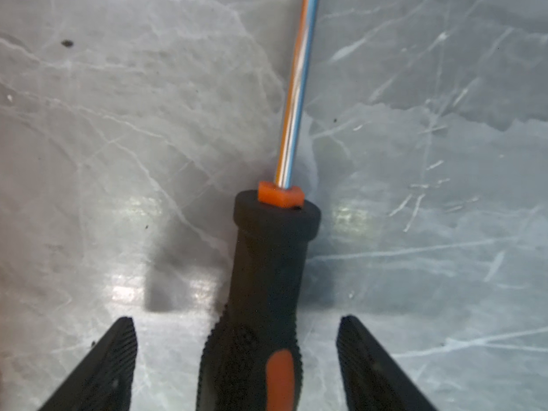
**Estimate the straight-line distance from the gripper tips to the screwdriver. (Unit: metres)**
0.014 meters

